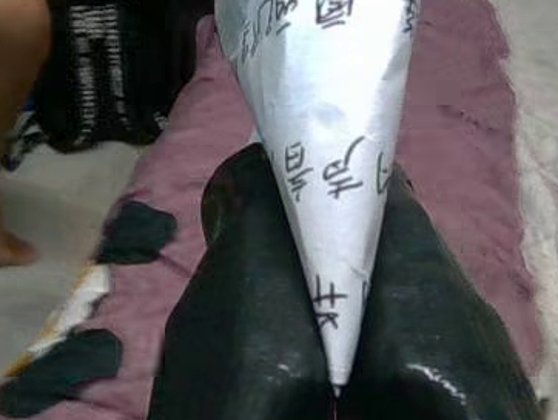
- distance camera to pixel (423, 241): 3 inches
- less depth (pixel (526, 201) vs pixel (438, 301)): Pixel (438, 301)
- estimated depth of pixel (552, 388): 20 inches
